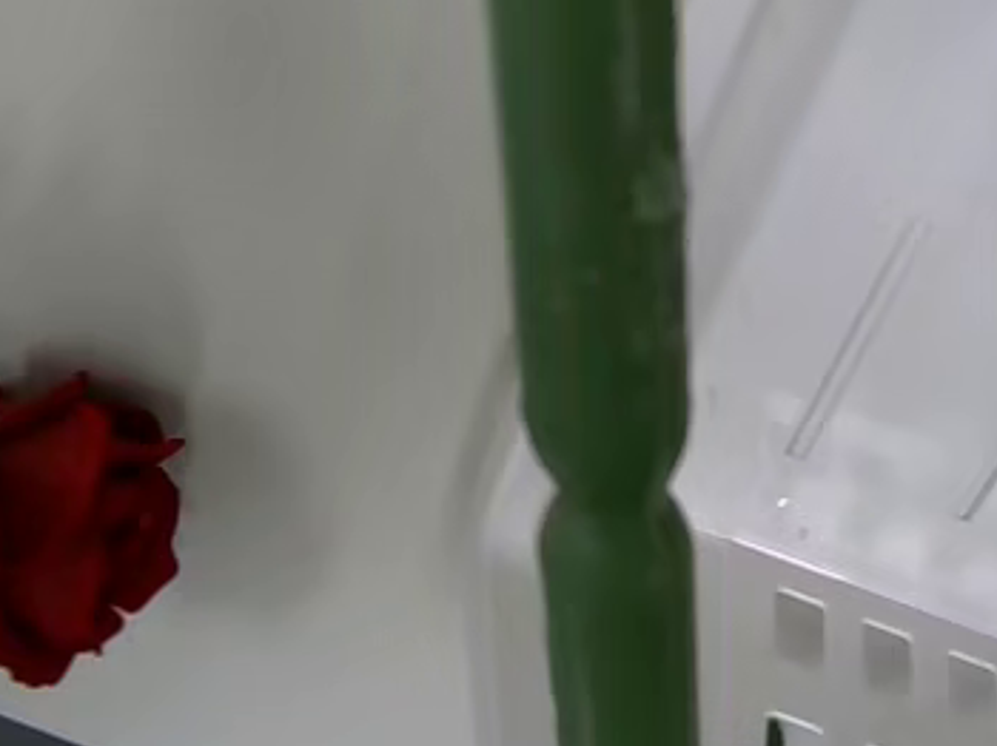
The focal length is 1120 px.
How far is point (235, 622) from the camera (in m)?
0.365
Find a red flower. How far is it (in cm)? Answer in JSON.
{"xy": [64, 513], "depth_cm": 27.9}
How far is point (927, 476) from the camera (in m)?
0.293
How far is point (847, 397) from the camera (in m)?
0.286
